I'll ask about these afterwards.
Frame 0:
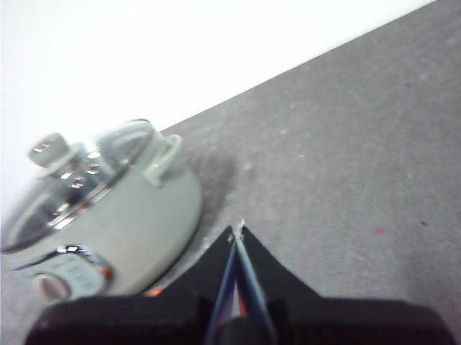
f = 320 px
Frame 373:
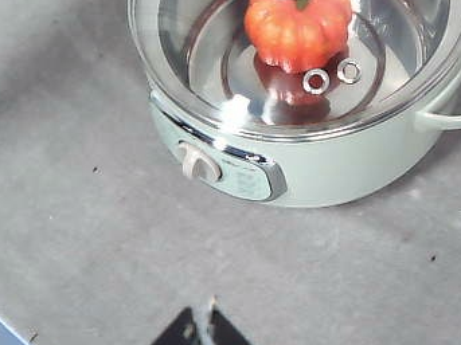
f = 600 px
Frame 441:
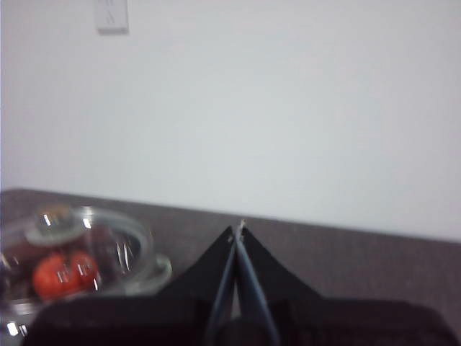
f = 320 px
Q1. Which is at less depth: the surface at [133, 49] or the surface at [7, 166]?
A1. The surface at [133, 49].

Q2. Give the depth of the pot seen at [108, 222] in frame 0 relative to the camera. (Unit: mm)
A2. 331 mm.

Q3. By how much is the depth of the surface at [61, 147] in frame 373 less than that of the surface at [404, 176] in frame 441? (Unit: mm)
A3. 182 mm.

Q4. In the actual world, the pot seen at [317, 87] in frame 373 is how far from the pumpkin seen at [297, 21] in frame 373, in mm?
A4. 63 mm.

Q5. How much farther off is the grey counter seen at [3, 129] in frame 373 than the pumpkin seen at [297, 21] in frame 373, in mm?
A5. 129 mm.

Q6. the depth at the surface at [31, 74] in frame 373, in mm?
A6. 607 mm.

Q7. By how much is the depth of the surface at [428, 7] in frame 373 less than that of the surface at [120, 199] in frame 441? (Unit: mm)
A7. 501 mm.

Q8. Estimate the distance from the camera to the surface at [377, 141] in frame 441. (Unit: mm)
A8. 739 mm.

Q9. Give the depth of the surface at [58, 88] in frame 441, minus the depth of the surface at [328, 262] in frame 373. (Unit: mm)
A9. 391 mm.

